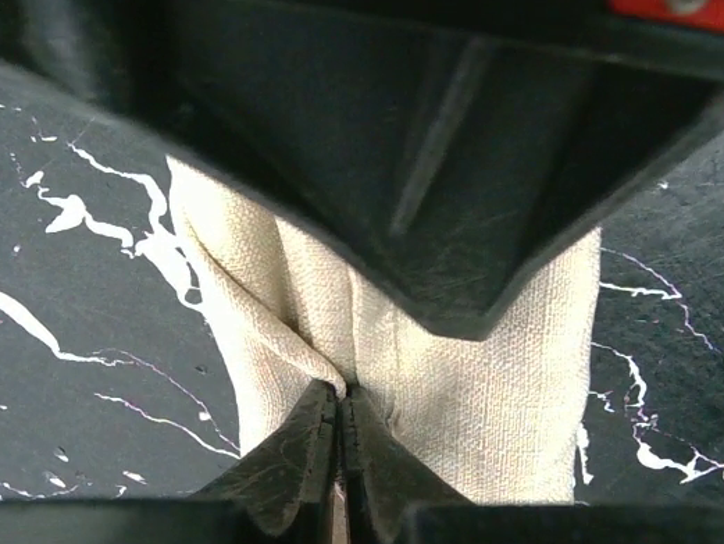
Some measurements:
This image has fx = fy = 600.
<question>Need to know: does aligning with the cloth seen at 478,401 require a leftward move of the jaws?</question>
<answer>no</answer>
